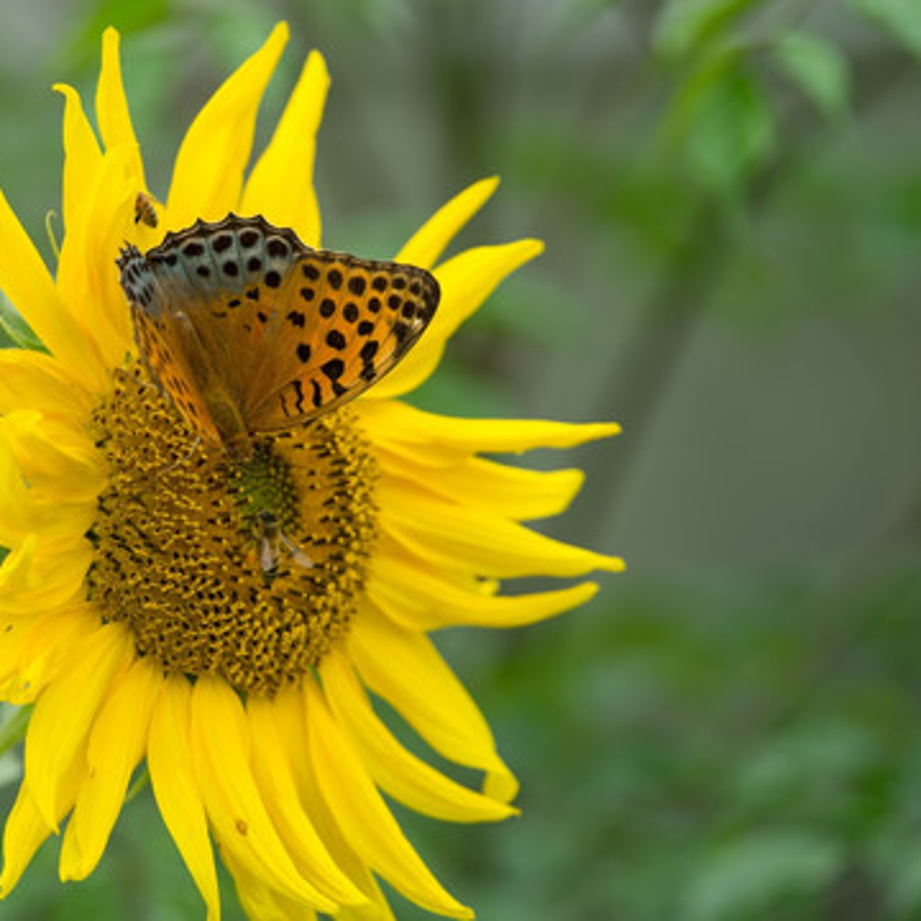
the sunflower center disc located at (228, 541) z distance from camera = 48.4 cm.
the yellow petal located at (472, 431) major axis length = 5.6 cm.
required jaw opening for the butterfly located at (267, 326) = 5.7 cm.
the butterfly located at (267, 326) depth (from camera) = 46.0 cm.
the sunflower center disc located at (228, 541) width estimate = 6.8 cm.
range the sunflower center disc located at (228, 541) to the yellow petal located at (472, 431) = 6.1 cm.
